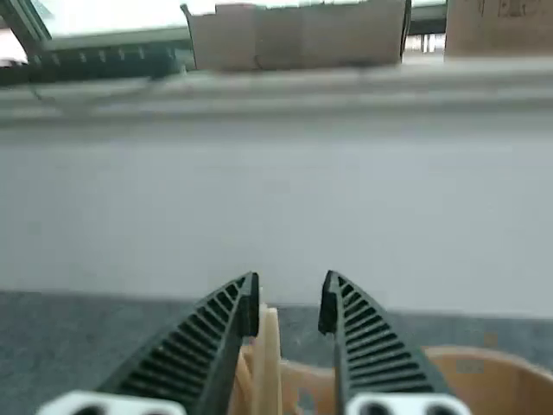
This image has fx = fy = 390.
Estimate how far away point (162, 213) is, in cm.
45.1
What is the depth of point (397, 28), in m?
0.30
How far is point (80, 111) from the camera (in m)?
0.39
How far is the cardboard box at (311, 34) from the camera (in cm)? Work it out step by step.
Physical span ≈ 18.1 cm
Edge pixels: (192, 38), (406, 32)
Span in pixels = √((406 - 192)² + (38 - 32)²) = 214 px
Depth = focal length × physical span / span in pixels = 390 × 18.1 / 214 = 33.0 cm
